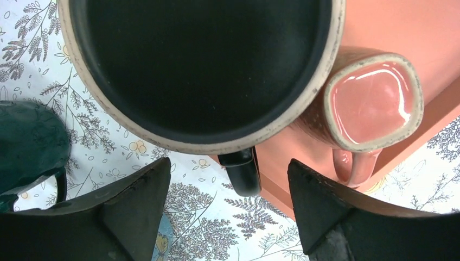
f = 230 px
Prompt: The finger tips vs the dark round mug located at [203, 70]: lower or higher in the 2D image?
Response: In the 2D image, the finger tips appear lower than the dark round mug located at [203, 70].

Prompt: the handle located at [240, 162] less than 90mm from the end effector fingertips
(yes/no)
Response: yes

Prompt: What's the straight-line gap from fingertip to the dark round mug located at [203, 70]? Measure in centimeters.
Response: Around 7.5cm, I'd say.

